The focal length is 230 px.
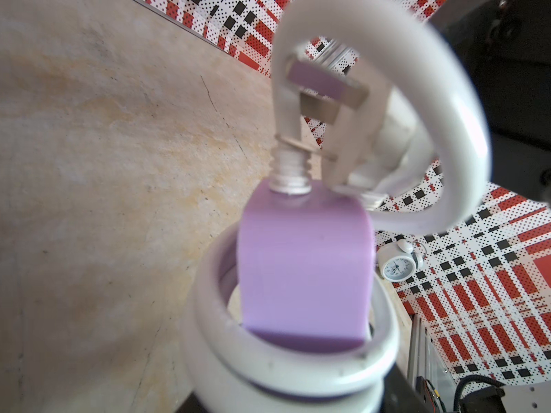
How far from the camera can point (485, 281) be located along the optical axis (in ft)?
1.75

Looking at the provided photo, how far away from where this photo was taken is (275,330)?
67mm

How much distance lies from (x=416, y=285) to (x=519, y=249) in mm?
250

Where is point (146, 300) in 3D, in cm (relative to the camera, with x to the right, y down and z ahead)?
(-9.8, 6.8, 19.2)

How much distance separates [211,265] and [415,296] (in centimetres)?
74.0

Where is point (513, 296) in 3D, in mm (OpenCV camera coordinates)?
(581, 206, 506)

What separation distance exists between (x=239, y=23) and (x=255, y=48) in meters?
0.07

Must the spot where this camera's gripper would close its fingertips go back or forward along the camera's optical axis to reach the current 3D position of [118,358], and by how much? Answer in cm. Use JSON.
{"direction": "forward", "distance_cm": 7.1}

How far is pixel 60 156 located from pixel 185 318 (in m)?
0.20

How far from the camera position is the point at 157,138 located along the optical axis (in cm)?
27.1

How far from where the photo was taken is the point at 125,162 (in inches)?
9.12

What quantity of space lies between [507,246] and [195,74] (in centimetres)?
75.1

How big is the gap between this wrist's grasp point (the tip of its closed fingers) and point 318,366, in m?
0.04

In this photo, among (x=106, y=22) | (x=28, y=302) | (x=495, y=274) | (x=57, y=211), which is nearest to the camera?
(x=28, y=302)

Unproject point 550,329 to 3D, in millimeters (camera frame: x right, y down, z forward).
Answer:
(642, 269, 474)

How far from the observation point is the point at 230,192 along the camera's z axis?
1.026ft

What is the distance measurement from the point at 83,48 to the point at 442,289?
819 millimetres

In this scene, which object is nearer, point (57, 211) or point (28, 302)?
point (28, 302)

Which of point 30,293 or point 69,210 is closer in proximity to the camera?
point 30,293

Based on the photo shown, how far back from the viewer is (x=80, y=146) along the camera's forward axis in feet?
0.69

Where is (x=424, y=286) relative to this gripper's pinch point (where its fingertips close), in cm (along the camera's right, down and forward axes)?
(41.4, 16.4, 52.2)

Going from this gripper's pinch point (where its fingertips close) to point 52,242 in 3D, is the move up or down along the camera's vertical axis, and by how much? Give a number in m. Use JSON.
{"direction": "up", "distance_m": 0.028}

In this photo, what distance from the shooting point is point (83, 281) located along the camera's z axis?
172mm

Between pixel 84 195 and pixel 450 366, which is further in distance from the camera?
pixel 450 366

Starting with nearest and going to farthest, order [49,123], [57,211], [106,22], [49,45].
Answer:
[57,211] < [49,123] < [49,45] < [106,22]

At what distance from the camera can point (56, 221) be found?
0.18m

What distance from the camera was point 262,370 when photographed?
55 millimetres
